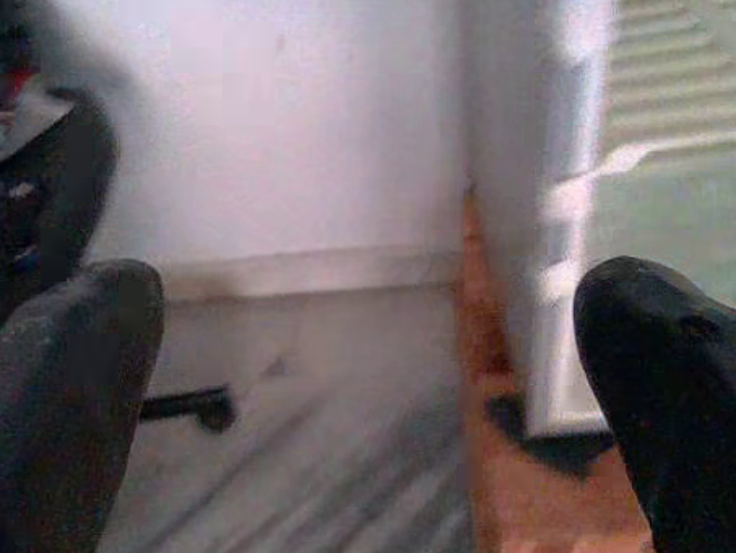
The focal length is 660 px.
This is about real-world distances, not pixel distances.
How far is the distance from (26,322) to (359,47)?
0.82m

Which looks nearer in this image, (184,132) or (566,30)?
(566,30)

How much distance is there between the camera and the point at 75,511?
0.07 meters

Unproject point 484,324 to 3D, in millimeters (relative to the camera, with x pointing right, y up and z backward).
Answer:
(142, -59, -833)

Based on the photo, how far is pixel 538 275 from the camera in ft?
1.64

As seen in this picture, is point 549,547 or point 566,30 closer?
point 566,30

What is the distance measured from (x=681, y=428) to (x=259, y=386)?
3.215 feet

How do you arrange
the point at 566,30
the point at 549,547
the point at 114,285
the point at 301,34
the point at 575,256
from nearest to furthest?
the point at 114,285, the point at 566,30, the point at 575,256, the point at 549,547, the point at 301,34

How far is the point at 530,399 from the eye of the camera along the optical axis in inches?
24.80

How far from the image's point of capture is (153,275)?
104 millimetres

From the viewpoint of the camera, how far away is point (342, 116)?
892 millimetres

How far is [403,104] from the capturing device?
0.89 meters

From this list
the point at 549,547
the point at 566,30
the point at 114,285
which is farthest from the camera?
the point at 549,547

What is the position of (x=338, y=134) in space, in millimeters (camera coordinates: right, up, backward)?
(-42, 195, -909)

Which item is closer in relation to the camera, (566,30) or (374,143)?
(566,30)

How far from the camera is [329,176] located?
0.95 m

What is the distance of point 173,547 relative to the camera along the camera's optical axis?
0.88m

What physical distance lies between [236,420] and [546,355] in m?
0.56

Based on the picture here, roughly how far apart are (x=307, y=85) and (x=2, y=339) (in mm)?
831

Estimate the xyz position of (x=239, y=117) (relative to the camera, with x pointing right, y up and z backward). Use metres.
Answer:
(-0.174, 0.213, -0.881)

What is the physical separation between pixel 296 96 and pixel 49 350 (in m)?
0.84

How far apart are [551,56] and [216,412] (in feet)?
2.35

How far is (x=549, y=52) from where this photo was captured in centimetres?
39.0
